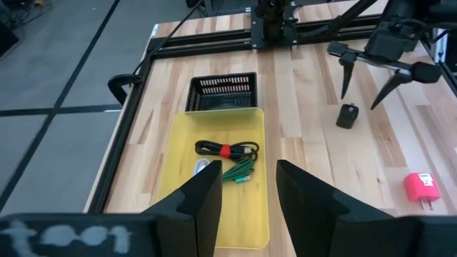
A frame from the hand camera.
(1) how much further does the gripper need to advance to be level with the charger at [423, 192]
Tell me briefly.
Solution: Something like 20.8 cm.
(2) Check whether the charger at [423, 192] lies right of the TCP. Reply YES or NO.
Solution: YES
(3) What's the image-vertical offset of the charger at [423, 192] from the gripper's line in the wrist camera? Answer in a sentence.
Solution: Jog 15.7 cm down.
